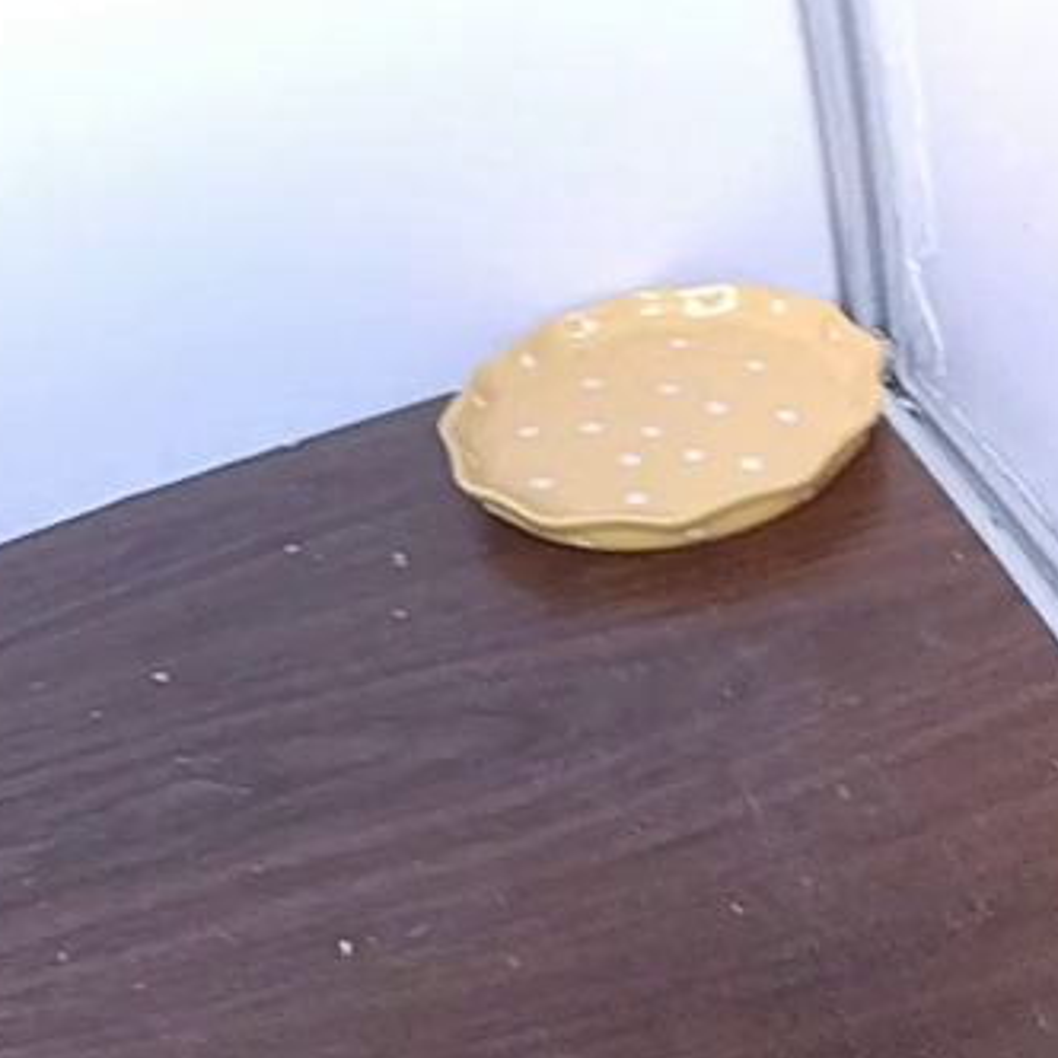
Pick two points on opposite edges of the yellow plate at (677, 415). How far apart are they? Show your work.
Real size ≈ 18.8 cm
Edge pixels: (451, 465), (880, 370)
Apparent size = √((880 − 451)² + (465 − 370)²) = 439 px
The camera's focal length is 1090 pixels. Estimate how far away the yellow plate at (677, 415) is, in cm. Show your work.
Depth = focal length × real size / apparent size = 1090 × 18.8 / 439 = 46.7 cm
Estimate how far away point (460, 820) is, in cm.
34.1
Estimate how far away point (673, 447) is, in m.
0.44
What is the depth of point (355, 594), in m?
0.45
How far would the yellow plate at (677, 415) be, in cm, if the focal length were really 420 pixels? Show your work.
Depth = focal length × real size / apparent size = 420 × 18.8 / 439 = 18.0 cm
